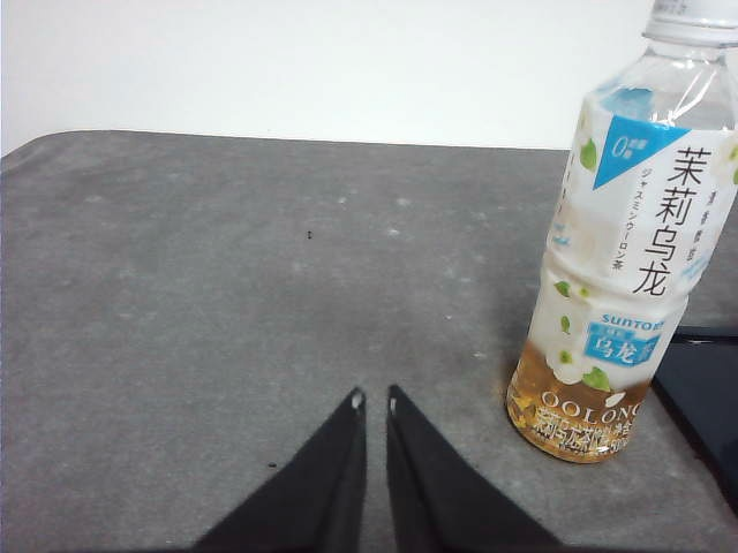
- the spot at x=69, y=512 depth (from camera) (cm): 23
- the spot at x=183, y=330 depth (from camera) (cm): 35
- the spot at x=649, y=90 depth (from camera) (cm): 18
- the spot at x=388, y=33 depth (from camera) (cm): 64
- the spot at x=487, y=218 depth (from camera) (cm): 53
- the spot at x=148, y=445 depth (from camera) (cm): 27
